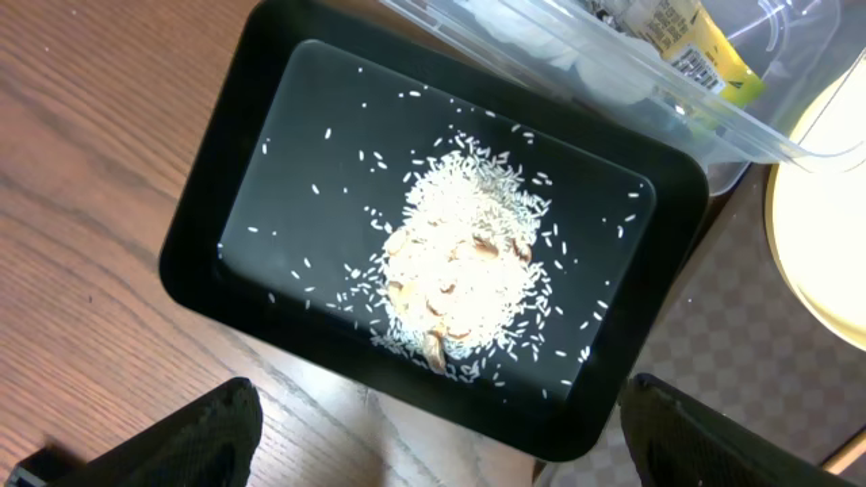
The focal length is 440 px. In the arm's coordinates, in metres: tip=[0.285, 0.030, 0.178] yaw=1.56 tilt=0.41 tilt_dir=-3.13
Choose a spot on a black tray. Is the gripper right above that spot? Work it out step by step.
Black tray: pixel (326, 76)
Spot straight below the gripper: (438, 285)
Gap right in the picture ≈ -0.071 m
Gap up in the picture ≈ 0.131 m
Picture right, in the arm's axes = (cos(yaw), sin(yaw)) = (cos(1.56), sin(1.56)) = (0.011, 1.000)
Picture up, in the arm's axes = (-sin(yaw), cos(yaw)) = (-1.000, 0.011)
Move = gap right · picture right + gap up · picture up = -0.071 · (0.011, 1.000) + 0.131 · (-1.000, 0.011) = (-0.132, -0.070) m
New position = tip + move = (0.285, 0.030) + (-0.132, -0.070) = (0.153, -0.040) m
Distance to move = √((-0.132)² + (-0.070)²) = 0.149 m
Lined up (within 0.02 m)? 0.149 ≥ 0.02, so no
